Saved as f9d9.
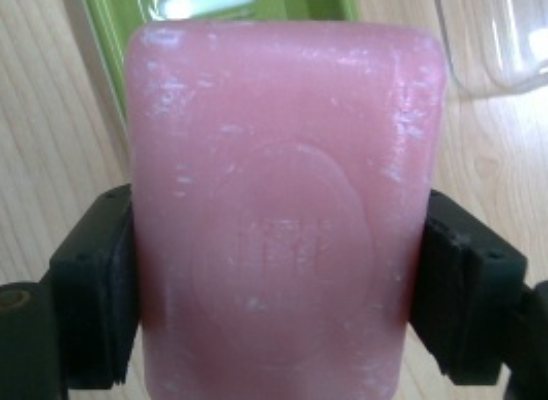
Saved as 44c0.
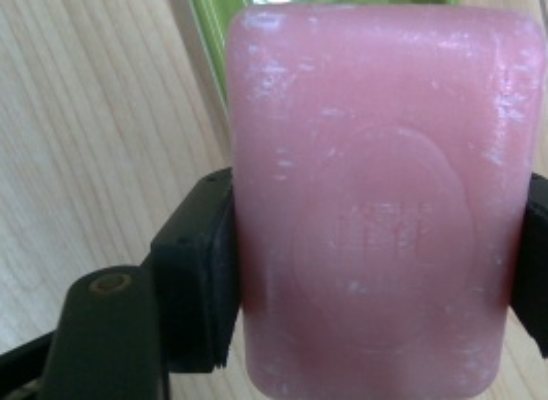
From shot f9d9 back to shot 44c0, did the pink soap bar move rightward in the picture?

yes

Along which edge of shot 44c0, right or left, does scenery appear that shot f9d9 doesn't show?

left

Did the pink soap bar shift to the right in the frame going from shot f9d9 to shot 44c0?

yes

